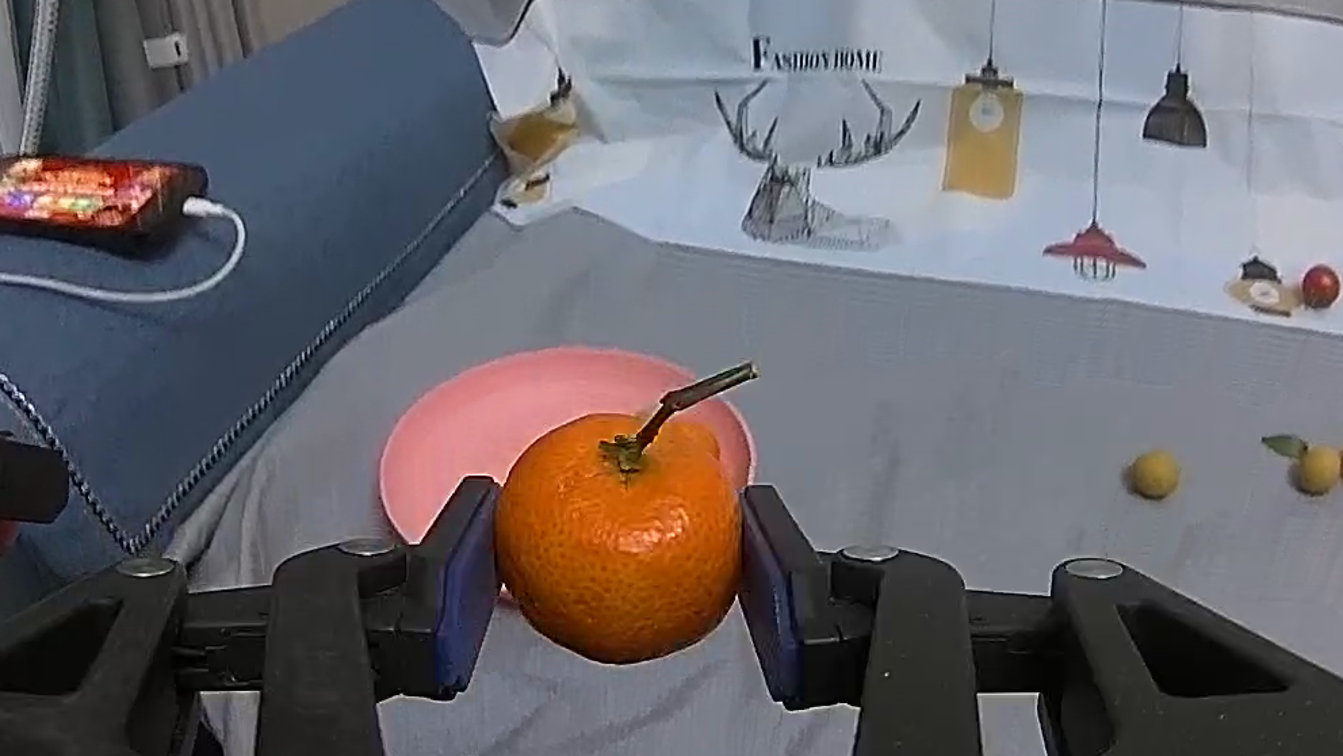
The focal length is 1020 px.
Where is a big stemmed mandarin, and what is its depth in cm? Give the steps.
Position in the image: (619, 541)
Edges: (495, 534), (741, 542)
Span in pixels = sqrt((741 - 495)^2 + (542 - 534)^2) = 246 px
Physical span: about 3.1 cm
Depth = focal length * physical span / span in pixels = 1020 * 3.1 / 246 = 12.9 cm
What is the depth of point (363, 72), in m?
0.741
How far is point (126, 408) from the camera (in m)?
0.455
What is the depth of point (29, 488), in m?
0.170
